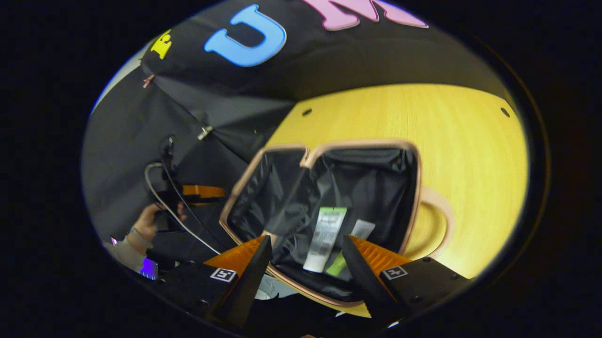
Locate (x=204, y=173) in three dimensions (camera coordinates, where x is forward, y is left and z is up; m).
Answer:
(0.703, 0.535, -0.001)

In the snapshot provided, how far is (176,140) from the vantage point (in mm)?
567

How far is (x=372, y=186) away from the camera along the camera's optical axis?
27.8 cm

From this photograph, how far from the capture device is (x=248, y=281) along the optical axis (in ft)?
0.21

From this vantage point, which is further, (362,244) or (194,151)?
(194,151)

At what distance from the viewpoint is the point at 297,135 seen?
588mm

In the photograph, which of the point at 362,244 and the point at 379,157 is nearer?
the point at 362,244

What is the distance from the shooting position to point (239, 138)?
32.24 inches

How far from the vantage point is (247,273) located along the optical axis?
7.1 cm

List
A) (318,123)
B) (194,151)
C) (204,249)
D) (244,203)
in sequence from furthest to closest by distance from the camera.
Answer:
(204,249) → (194,151) → (318,123) → (244,203)

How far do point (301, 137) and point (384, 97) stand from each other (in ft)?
1.23

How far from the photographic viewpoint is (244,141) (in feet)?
2.76

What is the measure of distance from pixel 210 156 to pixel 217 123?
220mm

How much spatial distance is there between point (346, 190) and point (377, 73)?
0.49 m

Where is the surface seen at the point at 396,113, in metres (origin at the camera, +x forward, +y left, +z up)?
(0.361, -0.293, 0.211)

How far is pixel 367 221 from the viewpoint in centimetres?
24.9

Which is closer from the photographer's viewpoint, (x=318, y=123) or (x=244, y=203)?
(x=244, y=203)

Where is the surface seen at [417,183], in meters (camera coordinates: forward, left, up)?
(0.182, -0.179, -0.019)

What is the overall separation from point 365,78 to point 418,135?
33.8 centimetres

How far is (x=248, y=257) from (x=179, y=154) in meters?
0.79

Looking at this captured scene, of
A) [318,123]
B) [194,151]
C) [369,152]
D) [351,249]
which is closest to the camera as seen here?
[351,249]

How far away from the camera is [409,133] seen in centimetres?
31.1

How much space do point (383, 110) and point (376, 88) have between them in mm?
185
